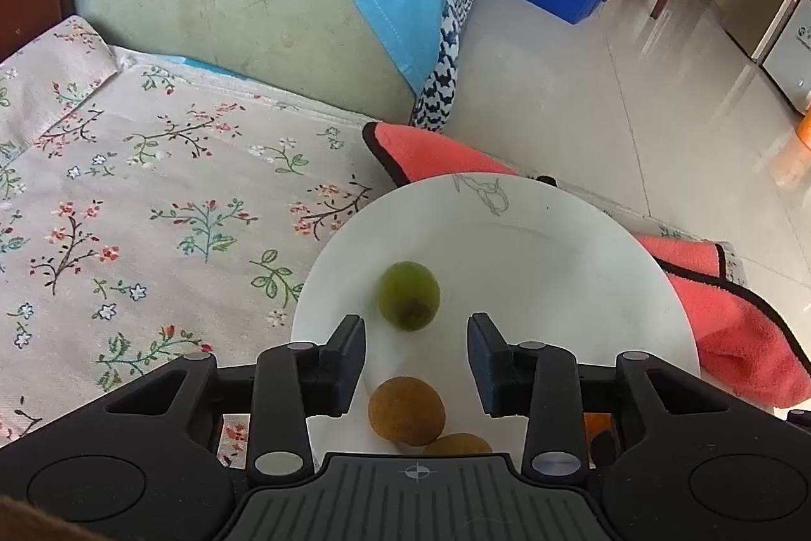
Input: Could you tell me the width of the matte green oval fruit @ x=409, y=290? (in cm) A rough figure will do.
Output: 3 cm
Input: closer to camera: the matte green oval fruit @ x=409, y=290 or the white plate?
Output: the matte green oval fruit
